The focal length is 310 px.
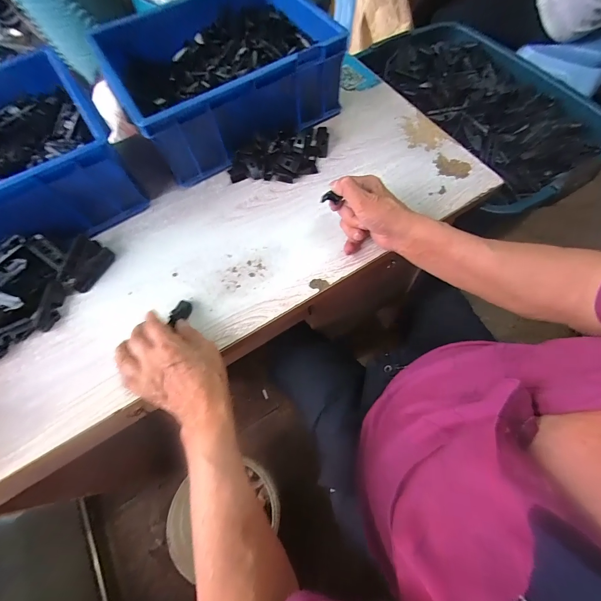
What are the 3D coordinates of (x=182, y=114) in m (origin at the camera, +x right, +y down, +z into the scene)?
(-0.159, -0.255, 0.428)

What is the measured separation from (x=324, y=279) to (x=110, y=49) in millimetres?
547

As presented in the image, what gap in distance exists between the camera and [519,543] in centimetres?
16.1

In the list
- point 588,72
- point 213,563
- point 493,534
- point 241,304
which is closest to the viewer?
point 493,534

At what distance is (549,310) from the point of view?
346 mm

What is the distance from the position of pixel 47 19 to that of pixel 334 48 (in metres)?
1.48

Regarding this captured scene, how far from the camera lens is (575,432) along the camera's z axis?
0.18 meters

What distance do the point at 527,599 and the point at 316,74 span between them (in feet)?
1.96

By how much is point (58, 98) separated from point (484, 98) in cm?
79.6

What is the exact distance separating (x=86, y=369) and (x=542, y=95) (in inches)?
38.55

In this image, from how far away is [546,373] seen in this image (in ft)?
0.81

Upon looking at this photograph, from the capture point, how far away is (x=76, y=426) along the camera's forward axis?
15.35 inches

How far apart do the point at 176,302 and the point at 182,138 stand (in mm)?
239

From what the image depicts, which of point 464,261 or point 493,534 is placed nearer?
point 493,534

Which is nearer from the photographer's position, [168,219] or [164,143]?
[164,143]

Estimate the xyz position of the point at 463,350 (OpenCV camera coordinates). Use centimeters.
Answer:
(20.6, 6.2, 39.0)

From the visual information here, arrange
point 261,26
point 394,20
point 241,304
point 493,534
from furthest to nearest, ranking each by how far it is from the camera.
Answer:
point 394,20, point 261,26, point 241,304, point 493,534

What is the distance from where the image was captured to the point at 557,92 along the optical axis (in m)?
0.63

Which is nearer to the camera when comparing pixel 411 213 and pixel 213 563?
pixel 213 563

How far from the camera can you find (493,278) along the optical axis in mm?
358

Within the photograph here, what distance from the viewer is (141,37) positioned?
545 millimetres

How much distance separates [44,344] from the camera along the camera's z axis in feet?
1.44

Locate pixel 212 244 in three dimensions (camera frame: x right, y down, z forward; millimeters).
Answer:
(-133, -86, 482)
